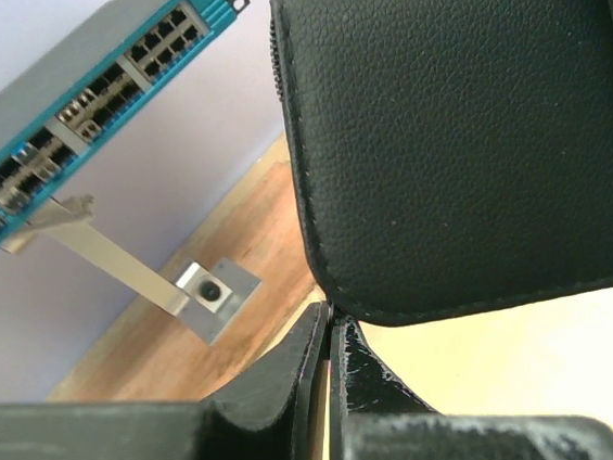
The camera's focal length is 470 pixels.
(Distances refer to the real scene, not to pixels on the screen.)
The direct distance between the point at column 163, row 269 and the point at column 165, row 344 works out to 158 mm.
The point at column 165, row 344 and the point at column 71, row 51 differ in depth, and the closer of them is the point at column 71, row 51.
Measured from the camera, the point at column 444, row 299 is 122 mm away.
